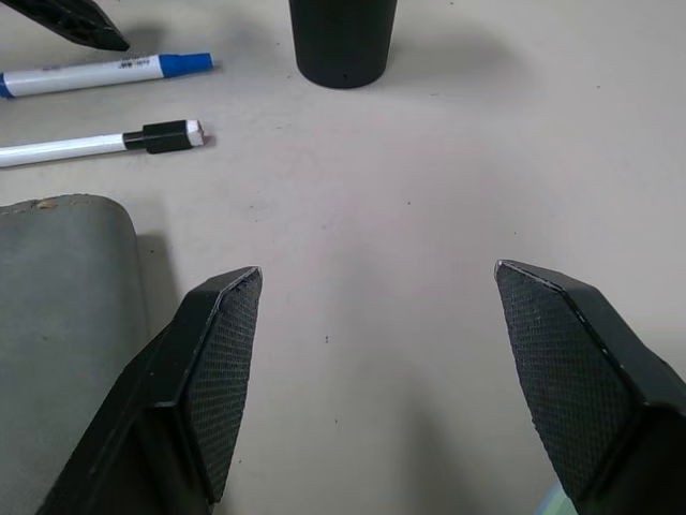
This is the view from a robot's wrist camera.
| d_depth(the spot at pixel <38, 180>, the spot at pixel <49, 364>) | 8 cm |
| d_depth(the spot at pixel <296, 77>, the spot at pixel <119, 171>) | 5 cm |
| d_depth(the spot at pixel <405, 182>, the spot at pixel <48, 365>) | 9 cm |
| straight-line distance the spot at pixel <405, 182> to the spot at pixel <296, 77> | 11 cm |
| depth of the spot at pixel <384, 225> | 19 cm |
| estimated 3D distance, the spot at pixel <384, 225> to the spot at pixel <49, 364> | 13 cm |
